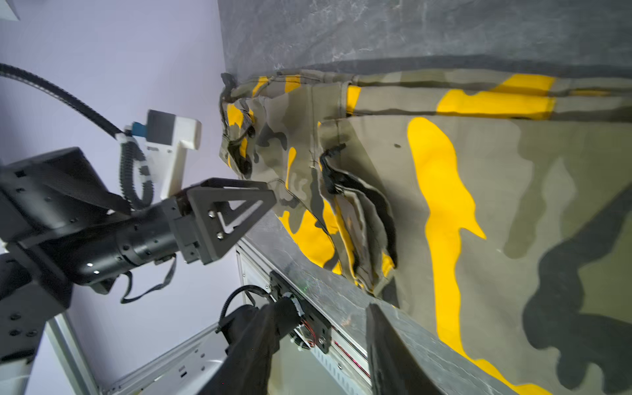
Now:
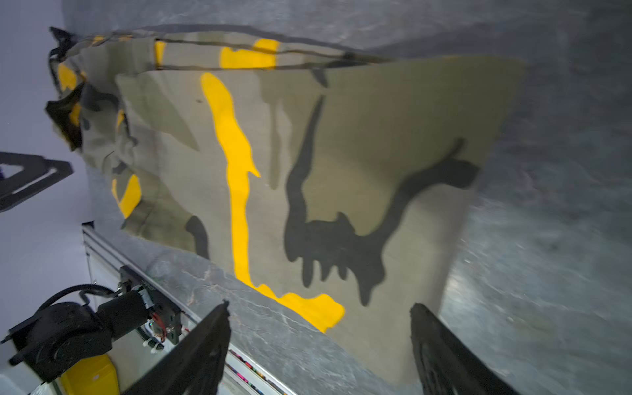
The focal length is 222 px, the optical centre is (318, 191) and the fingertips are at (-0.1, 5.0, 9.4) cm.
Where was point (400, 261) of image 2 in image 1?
out of view
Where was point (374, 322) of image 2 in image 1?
out of view
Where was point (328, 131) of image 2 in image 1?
out of view
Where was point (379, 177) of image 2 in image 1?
out of view
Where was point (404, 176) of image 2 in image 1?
out of view
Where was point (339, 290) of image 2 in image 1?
out of view
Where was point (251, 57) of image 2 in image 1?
[503, 101]
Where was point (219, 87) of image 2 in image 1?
[433, 133]
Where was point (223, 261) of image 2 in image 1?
[420, 316]
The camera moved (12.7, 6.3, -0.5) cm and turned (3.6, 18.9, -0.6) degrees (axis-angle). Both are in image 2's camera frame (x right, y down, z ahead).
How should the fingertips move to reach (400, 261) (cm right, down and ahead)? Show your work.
Same point in image 1: out of view, so can't triangulate
Depth ~ 14.9 cm
Right of the camera ~ 5.5 cm
Down from the camera ~ 4.5 cm
Offset = (right, down, depth) - fingertips = (5.5, 4.5, 14.9) - (-0.1, 5.0, 9.4) = (5.6, -0.5, 5.5) cm
Between the fingers? no
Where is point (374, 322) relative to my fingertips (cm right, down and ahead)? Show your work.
Same point in image 1: out of view, so can't triangulate
Depth ~ 16.6 cm
Right of the camera ~ 4.2 cm
Down from the camera ~ 9.2 cm
Offset = (right, down, depth) - fingertips = (4.2, 9.2, 16.6) - (-0.1, 5.0, 9.4) = (4.3, 4.2, 7.2) cm
Between the fingers? no
